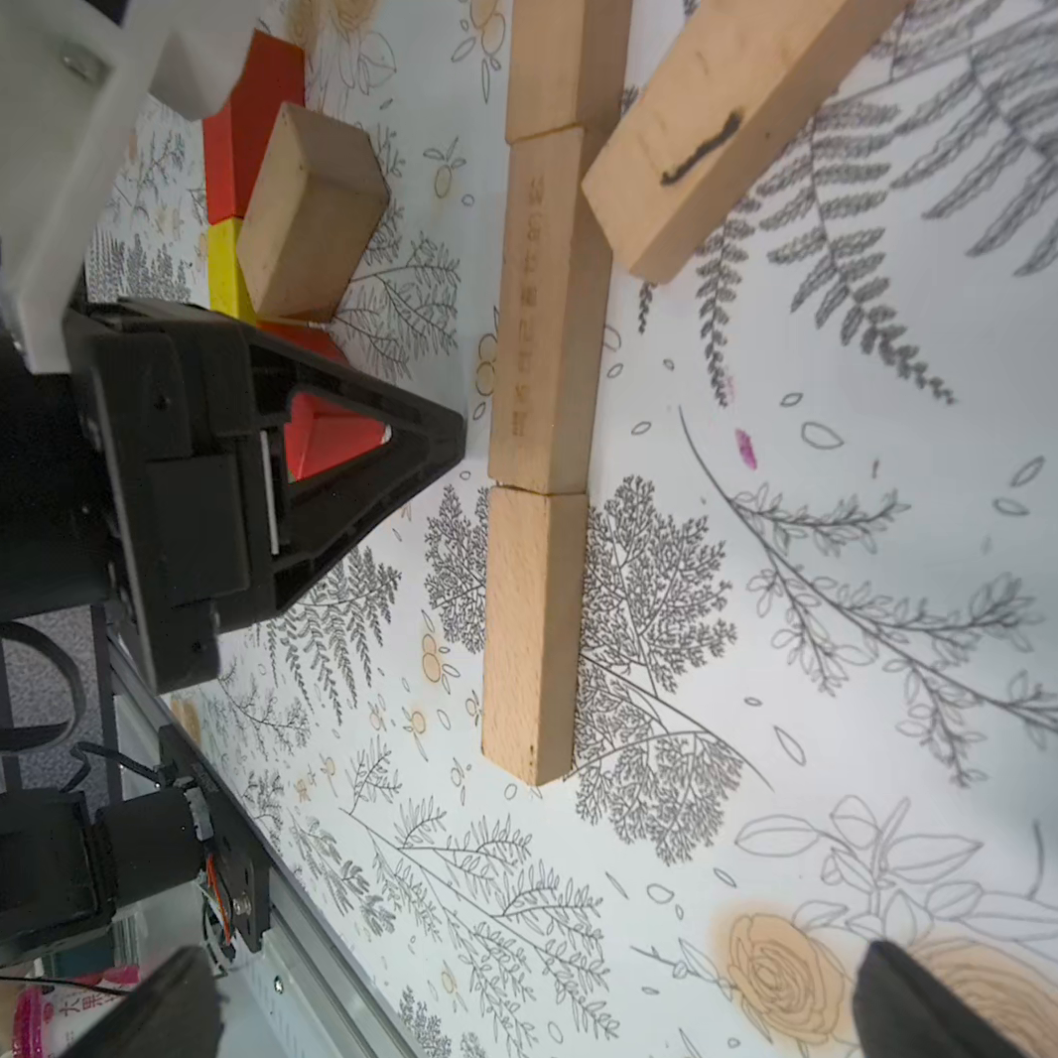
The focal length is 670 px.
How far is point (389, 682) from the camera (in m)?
0.266
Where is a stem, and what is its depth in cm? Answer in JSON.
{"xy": [540, 434], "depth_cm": 16.4}
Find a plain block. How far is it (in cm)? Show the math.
Pixel: (312, 220)
Opposite edges: (247, 204), (367, 245)
Span in pixels = sqrt((367 - 247)**2 + (245 - 204)**2) = 127 px
Real span ~ 4.4 cm
Distance from the camera = focal length * real span / span in pixels = 670 * 4.4 / 127 = 23.2 cm
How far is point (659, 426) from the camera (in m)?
0.156
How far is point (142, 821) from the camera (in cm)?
44.2
